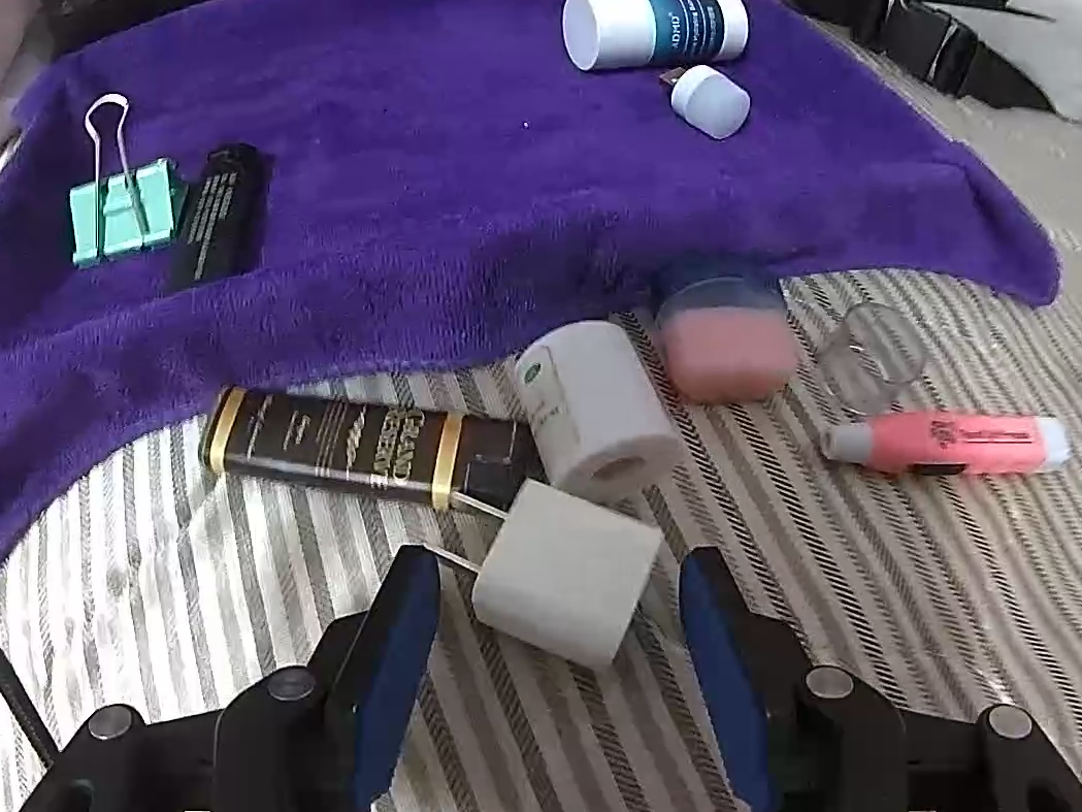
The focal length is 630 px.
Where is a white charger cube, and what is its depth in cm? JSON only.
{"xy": [565, 588], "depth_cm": 10.7}
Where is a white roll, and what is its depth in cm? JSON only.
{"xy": [596, 408], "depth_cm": 12.6}
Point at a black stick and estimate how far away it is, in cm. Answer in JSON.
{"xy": [217, 217], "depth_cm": 16.6}
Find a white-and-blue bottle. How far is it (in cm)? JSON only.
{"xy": [658, 26], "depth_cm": 22.0}
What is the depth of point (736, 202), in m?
0.150
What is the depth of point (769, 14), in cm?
23.9
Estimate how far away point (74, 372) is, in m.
0.115
